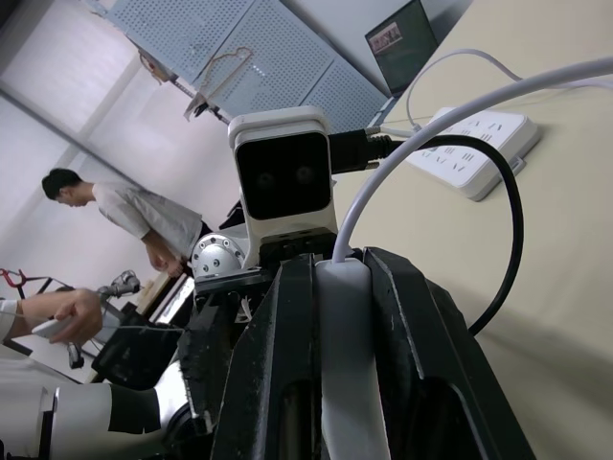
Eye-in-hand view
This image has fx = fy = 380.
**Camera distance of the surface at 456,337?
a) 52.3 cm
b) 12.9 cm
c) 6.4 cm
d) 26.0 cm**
c)

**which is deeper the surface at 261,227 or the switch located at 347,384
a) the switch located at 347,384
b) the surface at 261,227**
b)

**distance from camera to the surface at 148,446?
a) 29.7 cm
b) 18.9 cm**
a)

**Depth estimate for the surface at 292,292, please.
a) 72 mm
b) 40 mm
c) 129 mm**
a)

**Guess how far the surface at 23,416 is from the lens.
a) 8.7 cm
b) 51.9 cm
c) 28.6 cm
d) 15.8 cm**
c)

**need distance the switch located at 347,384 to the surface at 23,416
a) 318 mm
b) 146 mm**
a)

